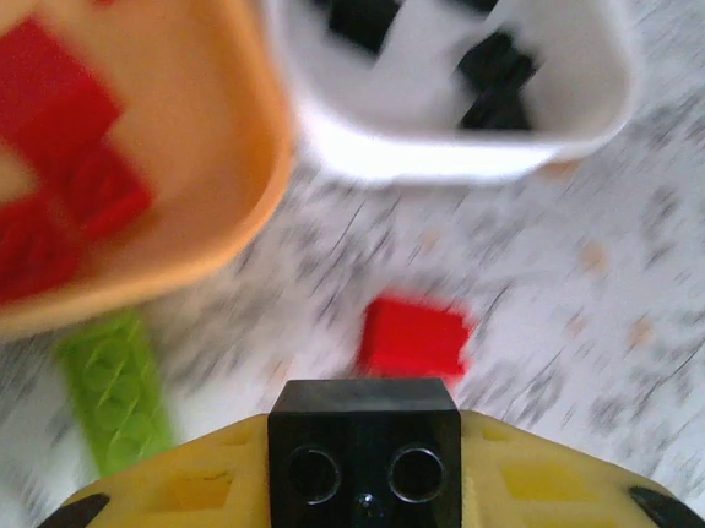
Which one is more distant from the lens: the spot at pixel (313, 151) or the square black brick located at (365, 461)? spot at pixel (313, 151)
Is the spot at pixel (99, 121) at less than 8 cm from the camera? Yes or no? No.
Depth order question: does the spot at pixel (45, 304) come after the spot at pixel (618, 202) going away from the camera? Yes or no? No.
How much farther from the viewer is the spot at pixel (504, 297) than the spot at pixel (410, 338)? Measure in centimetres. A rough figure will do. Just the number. 5
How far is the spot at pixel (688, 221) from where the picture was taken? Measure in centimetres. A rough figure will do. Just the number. 28
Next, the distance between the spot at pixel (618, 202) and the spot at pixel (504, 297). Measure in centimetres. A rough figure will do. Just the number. 9
